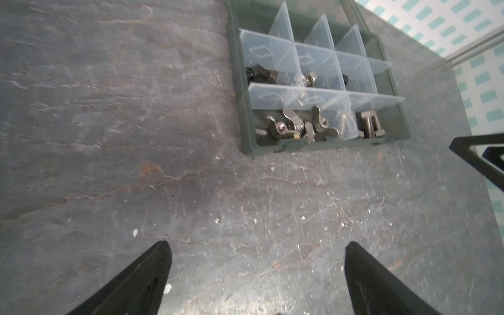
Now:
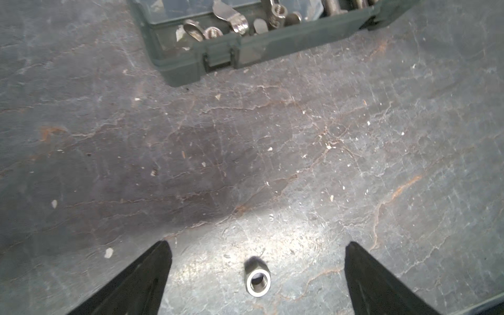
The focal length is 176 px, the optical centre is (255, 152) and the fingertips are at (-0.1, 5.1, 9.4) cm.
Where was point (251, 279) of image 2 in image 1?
out of view
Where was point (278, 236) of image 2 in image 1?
[301, 296]
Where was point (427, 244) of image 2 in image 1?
out of view
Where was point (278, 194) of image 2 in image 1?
[305, 257]
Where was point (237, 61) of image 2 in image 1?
[294, 150]
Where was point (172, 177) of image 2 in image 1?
[230, 227]
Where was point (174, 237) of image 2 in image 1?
[222, 283]
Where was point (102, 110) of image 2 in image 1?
[191, 161]
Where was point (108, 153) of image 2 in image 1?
[187, 196]
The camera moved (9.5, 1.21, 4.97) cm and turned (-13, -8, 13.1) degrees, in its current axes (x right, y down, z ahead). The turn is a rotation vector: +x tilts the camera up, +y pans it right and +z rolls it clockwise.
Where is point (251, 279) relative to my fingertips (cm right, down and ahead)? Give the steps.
Match in image 1: out of view, so can't triangulate
Depth by eye ≈ 16.5 cm
Right of the camera ≈ -0.4 cm
Down from the camera ≈ 11.1 cm
From the fingertips = (right, down, depth) - fingertips = (-0.4, 11.1, 16.5) - (-0.1, 5.1, 9.4) = (-0.3, 6.0, 7.1) cm
If I closed now, would that point be between the fingertips? no
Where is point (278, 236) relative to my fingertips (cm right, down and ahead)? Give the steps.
Match in image 1: (301, 296)
Lens distortion: small
With the camera's turn undone = (301, 296) rotated by (13, 8, -13.1) degrees = (345, 230)
Disparity in x = 345 - 278 = 67 px
Pixels from centre = 345 - 255 = 90 px
Depth = (focal length · move right - pixels from centre · move ahead) / disparity = (176 · 9.5 - 90 · 4.97) / 67 = (1672 - 447.3) / 67 = 1224.7 / 67 = 18.3 cm
Right of the camera ≈ 2.4 cm
Down from the camera ≈ 8.1 cm
From the fingertips = (right, down, depth) - fingertips = (2.4, 8.1, 18.3) - (-0.1, 5.1, 9.4) = (2.5, 3.0, 8.9) cm
If I closed now, would that point be between the fingertips? no
